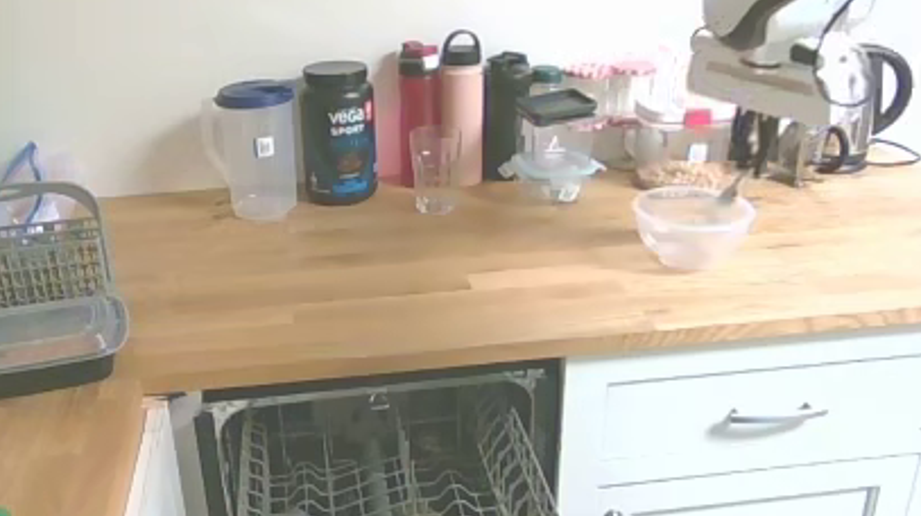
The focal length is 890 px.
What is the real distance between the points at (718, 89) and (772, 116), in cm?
7.6
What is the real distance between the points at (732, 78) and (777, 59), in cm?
8.0
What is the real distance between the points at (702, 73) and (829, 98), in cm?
16.6
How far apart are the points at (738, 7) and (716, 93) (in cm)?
24.7
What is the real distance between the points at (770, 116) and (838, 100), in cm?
8.6
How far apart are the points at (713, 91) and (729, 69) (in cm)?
3.8
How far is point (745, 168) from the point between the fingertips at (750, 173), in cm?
1.4
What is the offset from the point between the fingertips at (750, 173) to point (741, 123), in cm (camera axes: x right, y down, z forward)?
-2.7, -6.4, -3.2
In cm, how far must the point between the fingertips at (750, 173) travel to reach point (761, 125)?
8.0
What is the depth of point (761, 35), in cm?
96.9
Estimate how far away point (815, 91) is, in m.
1.082
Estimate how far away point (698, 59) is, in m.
1.186
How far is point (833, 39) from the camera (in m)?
1.073
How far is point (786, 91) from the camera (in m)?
1.111
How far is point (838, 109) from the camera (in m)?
1.082
